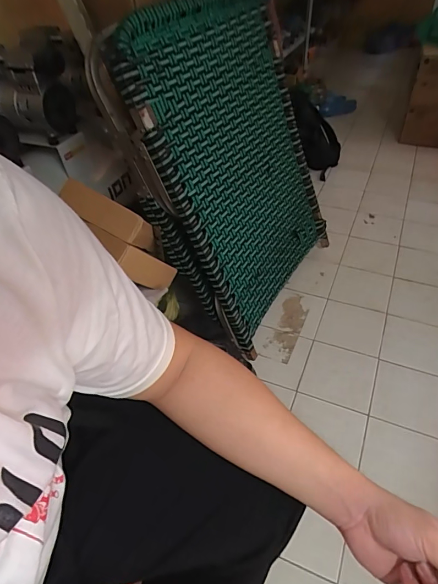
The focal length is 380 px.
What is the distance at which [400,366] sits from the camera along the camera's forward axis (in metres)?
1.161

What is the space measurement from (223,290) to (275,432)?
654 mm

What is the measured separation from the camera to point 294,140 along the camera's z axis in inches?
52.29

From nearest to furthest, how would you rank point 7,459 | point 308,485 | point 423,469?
point 7,459
point 308,485
point 423,469

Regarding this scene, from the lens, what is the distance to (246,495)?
41.5cm

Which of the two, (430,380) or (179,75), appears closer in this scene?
(179,75)

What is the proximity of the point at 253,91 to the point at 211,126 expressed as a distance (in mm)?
264

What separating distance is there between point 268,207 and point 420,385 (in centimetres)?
70.6

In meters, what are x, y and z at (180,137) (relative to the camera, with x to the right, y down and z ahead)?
(-0.088, -0.355, 0.881)

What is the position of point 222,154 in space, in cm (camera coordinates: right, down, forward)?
(0.9, -35.9, 100.2)

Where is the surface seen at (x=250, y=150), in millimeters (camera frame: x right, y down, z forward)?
(91, -410, 1109)

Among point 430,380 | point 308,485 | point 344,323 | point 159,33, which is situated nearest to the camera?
point 308,485

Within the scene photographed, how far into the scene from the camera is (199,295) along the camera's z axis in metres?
1.100

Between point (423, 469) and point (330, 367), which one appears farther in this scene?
point (330, 367)

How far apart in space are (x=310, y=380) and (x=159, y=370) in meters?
0.845

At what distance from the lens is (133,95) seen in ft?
2.494

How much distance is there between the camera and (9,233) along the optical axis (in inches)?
8.47

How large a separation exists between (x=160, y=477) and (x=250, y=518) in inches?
4.18

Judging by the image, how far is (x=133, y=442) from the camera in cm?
43.3

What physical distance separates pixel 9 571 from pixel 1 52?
1.269 m

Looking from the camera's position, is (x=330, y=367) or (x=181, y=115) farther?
(x=330, y=367)

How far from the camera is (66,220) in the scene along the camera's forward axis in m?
0.271

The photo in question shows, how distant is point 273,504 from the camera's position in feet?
1.339
